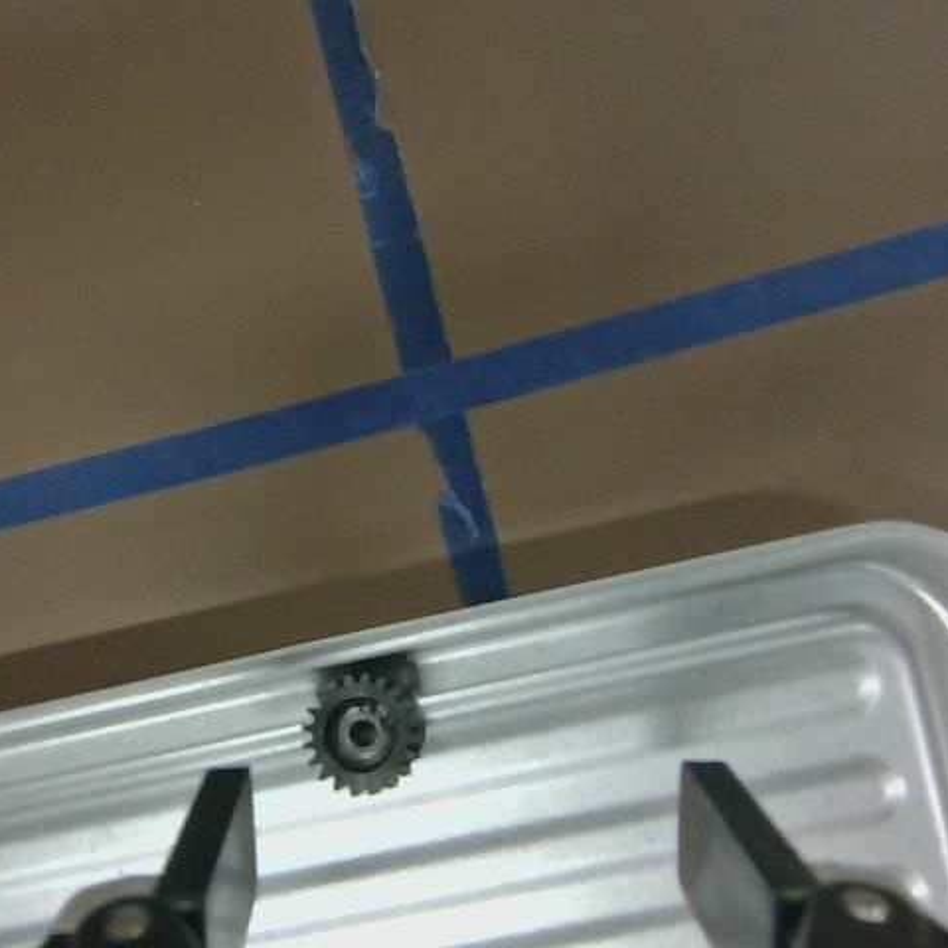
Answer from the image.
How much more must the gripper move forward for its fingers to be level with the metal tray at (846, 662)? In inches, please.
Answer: Approx. 0.5 inches.
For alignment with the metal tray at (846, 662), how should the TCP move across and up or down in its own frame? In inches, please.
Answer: Right by 2.8 inches, up by 0.8 inches.
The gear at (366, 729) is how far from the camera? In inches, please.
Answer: Approx. 6.7 inches.
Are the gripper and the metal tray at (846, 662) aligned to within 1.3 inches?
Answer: No.
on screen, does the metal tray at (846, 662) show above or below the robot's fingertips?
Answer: Above.
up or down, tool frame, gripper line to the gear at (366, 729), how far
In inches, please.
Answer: Up by 0.3 inches.
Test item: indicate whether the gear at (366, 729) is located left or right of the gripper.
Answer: Left.
